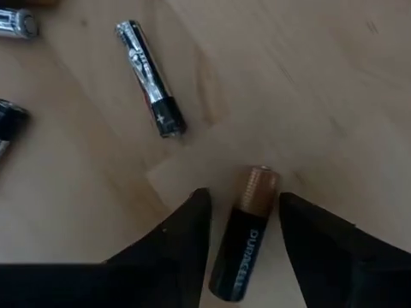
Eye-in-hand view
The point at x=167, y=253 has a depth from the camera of 62 mm.
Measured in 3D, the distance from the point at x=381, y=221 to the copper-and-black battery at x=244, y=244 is 53 mm.
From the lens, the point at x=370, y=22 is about 97 mm away.
